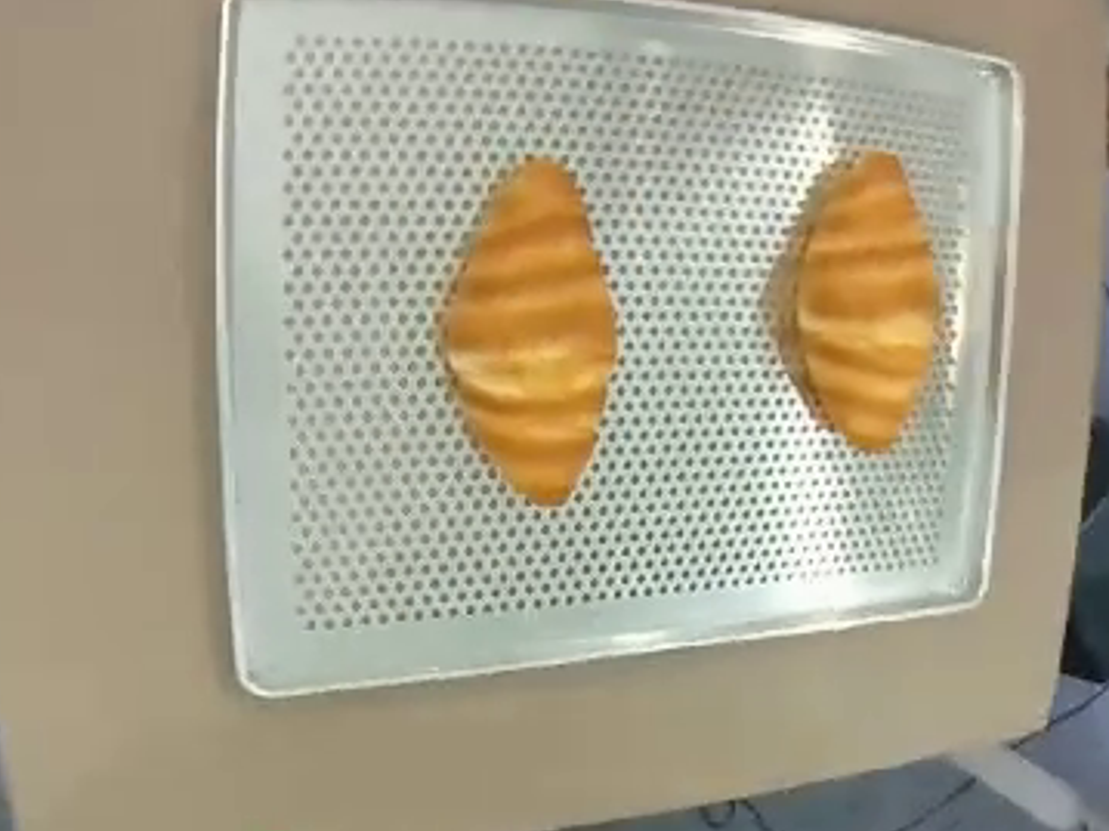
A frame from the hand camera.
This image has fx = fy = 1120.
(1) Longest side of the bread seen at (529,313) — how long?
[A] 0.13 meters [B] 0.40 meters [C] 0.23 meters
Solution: A
